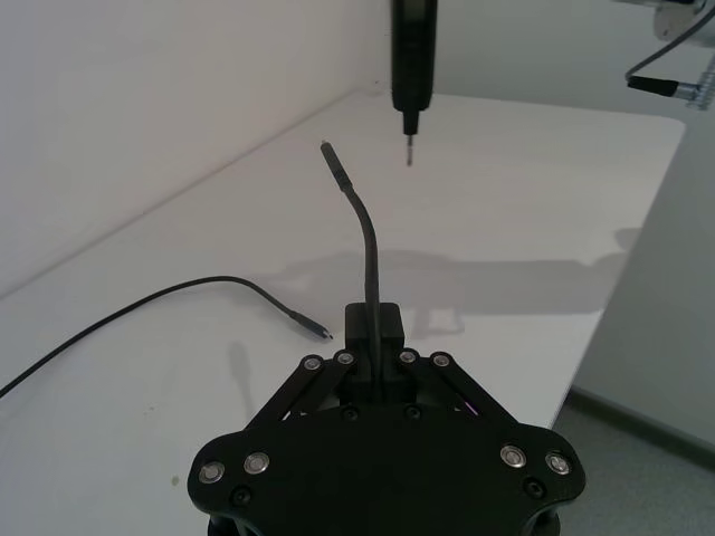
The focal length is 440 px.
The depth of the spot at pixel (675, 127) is 0.569 m.
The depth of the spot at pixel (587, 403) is 0.968 m.
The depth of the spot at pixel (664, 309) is 0.750 m.
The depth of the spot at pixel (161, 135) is 0.526 m.
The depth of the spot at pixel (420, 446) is 0.103 m.
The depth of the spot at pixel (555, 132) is 0.595 m.
